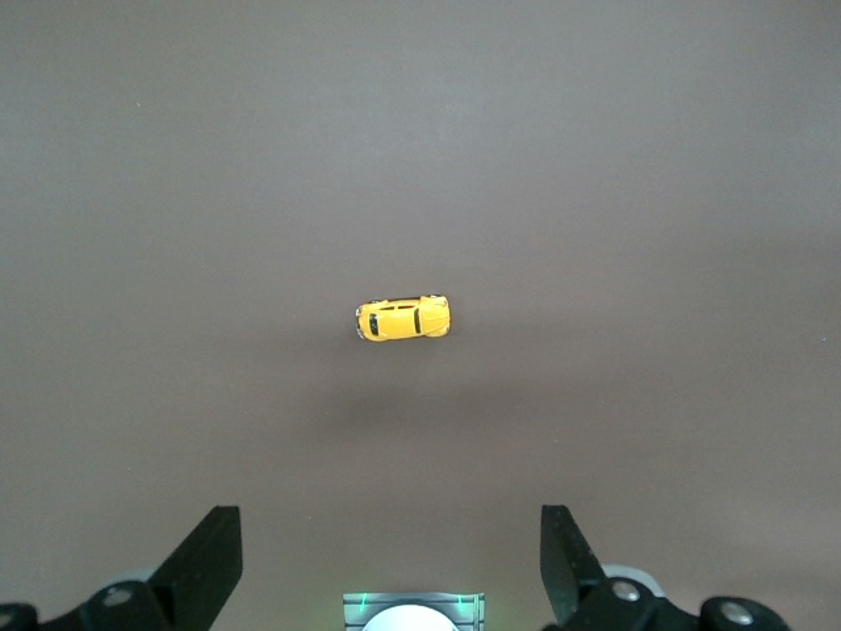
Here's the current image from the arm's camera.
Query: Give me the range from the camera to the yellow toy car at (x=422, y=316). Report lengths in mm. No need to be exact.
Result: 583 mm.
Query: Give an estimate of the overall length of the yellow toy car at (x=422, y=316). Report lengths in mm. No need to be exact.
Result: 106 mm.
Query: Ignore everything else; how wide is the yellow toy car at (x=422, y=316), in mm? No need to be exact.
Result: 44 mm.
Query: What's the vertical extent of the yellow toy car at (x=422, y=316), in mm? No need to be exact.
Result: 33 mm.
